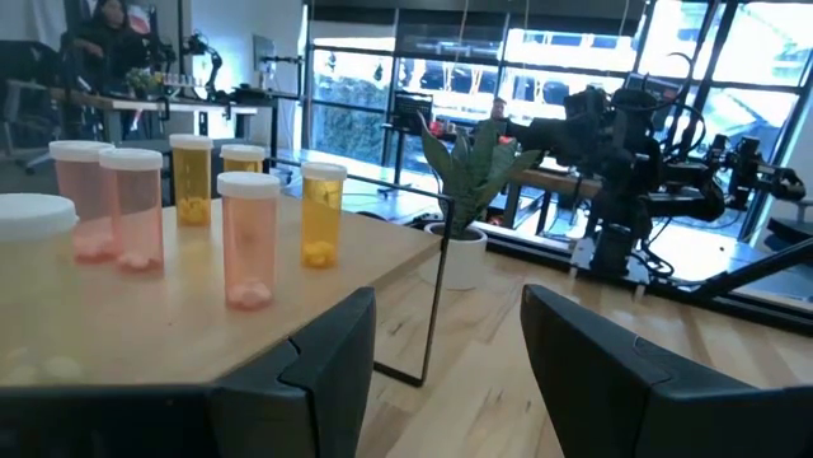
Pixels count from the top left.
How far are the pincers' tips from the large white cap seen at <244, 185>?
~115 mm.
